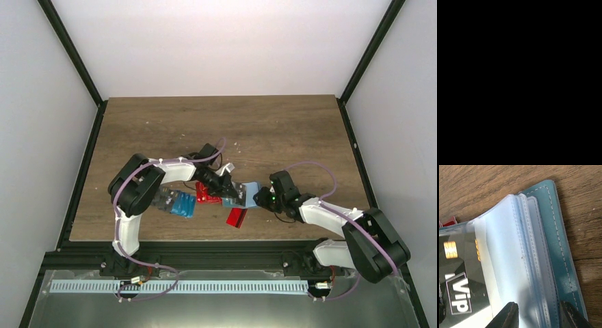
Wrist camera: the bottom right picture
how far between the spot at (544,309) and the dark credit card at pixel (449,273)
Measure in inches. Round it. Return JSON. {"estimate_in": 3}
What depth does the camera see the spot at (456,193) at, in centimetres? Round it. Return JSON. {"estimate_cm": 16}
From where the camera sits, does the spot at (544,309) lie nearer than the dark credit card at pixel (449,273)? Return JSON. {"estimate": true}
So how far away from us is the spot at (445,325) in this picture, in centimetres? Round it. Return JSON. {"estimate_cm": 12}
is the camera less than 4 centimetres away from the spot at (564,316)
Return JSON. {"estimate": false}
